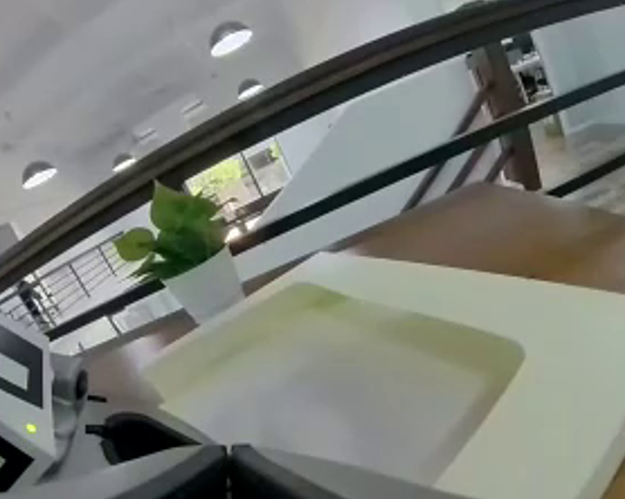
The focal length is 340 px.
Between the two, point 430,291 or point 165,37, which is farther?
point 165,37

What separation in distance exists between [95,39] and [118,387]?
4.624 m

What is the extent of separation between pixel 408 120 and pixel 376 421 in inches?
84.03

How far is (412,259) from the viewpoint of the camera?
43.8 centimetres

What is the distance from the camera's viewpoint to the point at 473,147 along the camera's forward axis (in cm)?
65.6

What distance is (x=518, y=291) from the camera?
18.6 cm

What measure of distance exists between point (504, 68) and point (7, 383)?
8.017 ft

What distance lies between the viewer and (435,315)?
0.201 metres

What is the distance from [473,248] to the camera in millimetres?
399

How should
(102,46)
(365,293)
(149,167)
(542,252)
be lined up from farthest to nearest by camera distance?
(102,46) → (149,167) → (542,252) → (365,293)

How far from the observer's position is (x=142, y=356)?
18.53 inches

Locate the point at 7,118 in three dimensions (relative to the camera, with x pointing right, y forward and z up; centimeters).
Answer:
(-399.7, 333.8, 195.5)

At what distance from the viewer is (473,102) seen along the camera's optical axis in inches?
80.50

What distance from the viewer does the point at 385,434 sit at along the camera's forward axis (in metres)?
0.194

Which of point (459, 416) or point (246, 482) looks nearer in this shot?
point (246, 482)

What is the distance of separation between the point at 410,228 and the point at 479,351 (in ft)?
1.185

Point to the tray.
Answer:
(581, 365)

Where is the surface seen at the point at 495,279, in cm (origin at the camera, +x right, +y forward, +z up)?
(11.4, 20.8, -1.7)
